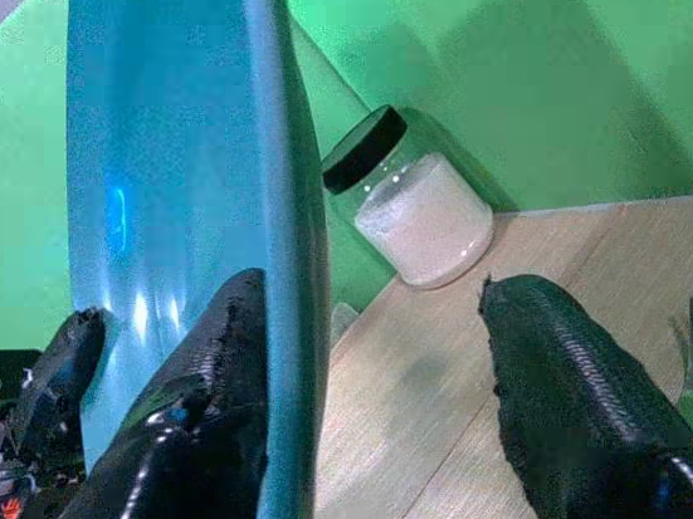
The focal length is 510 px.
The distance from the camera to the surface at [541, 206] is 46.4 centimeters.
Comparing the surface at [10, 86] and the surface at [479, 387], the smaller distance from the camera belongs to the surface at [479, 387].
Of the surface at [108, 82] and the surface at [584, 410], the lower depth value goes to the surface at [584, 410].
The camera sees the surface at [474, 491] at a depth of 29.6 centimeters.
The distance between the lens and the surface at [381, 363] is 47.0 centimeters.
